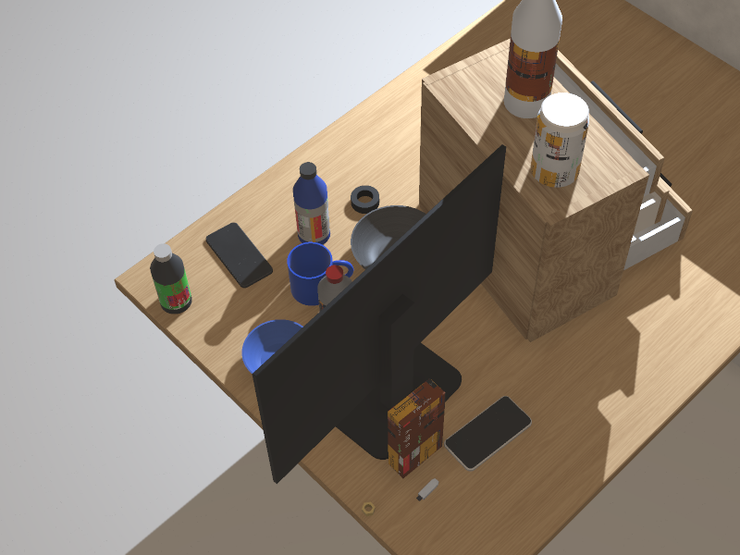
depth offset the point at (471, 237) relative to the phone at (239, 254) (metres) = -0.29
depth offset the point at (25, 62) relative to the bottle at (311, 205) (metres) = 1.66
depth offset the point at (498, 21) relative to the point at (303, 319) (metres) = 0.43
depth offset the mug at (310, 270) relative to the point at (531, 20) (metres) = 0.41
